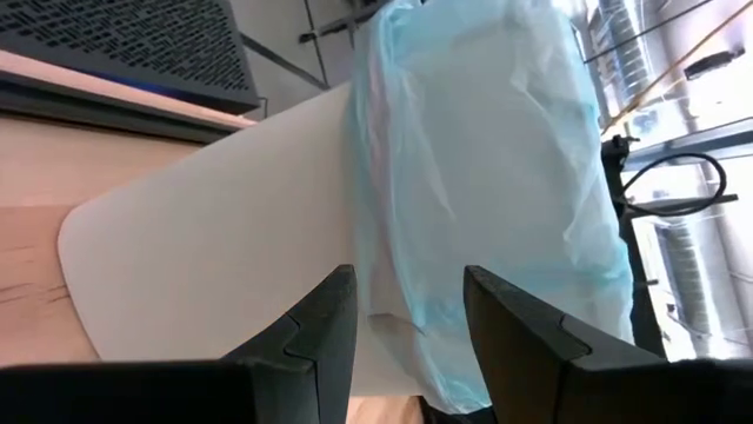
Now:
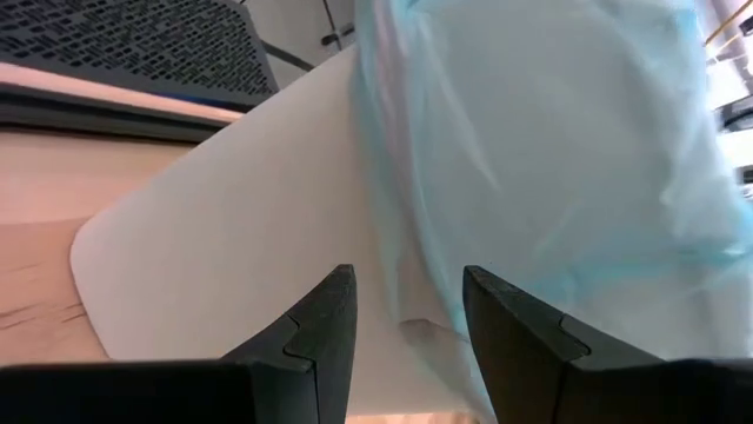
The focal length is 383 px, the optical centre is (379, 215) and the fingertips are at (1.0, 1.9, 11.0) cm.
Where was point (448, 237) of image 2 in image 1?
[414, 249]
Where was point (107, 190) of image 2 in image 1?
[94, 179]
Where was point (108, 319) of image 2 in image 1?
[93, 303]
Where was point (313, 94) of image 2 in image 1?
[310, 121]
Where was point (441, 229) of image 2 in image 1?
[409, 242]
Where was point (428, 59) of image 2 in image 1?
[408, 111]
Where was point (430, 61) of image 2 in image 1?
[409, 113]
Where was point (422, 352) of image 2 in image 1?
[386, 342]
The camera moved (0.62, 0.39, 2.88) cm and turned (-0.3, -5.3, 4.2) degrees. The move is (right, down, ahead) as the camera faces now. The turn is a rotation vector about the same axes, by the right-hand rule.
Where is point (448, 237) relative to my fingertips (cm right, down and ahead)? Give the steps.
Match in image 1: (414, 249)
Lens distortion: small
Without the rotation = (414, 249) rotated by (0.3, 5.3, -4.2) degrees = (452, 243)
Parallax in y = 243 − 237 = 6 px, too small to triangulate
Estimated depth ≈ 10.7 cm
Right of the camera = (x − centre x) × depth ÷ focal length = (448 − 379) × 10.7 ÷ 383 = 1.9 cm
Down from the camera = (y − centre y) × depth ÷ focal length = (237 − 215) × 10.7 ÷ 383 = 0.6 cm
Offset = (right, down, depth) − fingertips = (1.9, 0.6, 10.7) − (1.0, 1.9, 11.0) = (0.9, -1.3, -0.3) cm
Between the fingers? maybe
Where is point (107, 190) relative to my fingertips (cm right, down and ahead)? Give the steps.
Match in image 1: (94, 179)
Lens distortion: small
Without the rotation = (94, 179) rotated by (0.3, 5.3, -4.2) degrees = (144, 198)
Parallax in x = 144 − 107 = 37 px
Pixels from centre = 144 − 379 = -235 px
Depth = (focal length × move right − pixels from centre × move ahead) ÷ parallax = (383 × 0.62 − (-235) × 2.88) ÷ 37 = (237.46 − (-676.8)) ÷ 37 = 914.26 ÷ 37 = 24.7 cm
Right of the camera ≈ -17.8 cm
Down from the camera ≈ -1.6 cm
Offset = (right, down, depth) − fingertips = (-17.8, -1.6, 24.7) − (1.0, 1.9, 11.0) = (-18.8, -3.5, 13.7) cm
Between the fingers? no
